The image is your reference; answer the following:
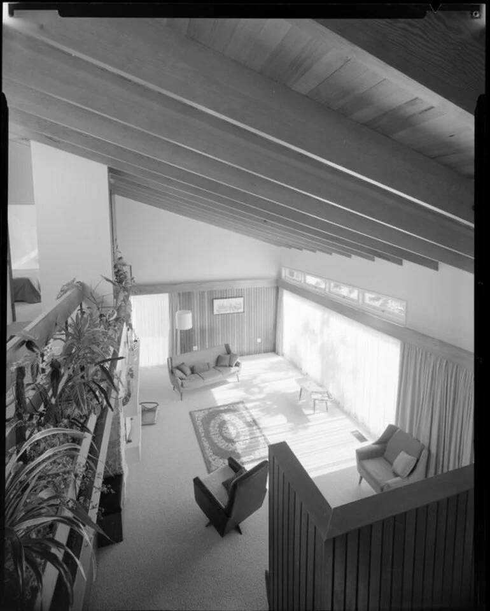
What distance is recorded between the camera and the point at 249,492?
4293mm

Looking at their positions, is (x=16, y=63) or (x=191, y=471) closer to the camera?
(x=16, y=63)

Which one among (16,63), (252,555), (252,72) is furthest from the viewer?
(252,555)

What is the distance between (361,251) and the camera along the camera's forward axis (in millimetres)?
5828

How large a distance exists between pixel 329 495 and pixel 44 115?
206 inches

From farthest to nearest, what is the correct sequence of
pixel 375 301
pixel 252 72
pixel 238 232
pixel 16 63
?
pixel 238 232 > pixel 375 301 > pixel 16 63 > pixel 252 72

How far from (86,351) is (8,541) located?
154 centimetres

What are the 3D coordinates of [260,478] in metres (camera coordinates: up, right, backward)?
(-1.96, 0.18, -4.39)

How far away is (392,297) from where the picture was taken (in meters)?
5.79

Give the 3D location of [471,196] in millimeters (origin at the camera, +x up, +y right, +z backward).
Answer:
(620, 1292, -2207)

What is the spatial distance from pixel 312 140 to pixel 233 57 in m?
0.51

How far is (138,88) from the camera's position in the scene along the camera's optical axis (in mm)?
2232

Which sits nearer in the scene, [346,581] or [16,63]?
[346,581]

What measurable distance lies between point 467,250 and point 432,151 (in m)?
1.27

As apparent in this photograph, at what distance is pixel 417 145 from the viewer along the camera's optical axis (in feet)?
6.61

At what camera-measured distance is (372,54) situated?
1063mm

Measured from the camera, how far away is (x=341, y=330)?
24.6 ft

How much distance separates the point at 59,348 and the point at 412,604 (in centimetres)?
273

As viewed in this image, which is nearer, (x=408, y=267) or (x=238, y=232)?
(x=408, y=267)

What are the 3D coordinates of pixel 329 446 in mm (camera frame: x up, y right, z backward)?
(-2280, 1377, -6281)

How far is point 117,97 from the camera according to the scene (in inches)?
85.8

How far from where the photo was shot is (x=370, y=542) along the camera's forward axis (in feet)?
3.86

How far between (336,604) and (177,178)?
11.5 ft
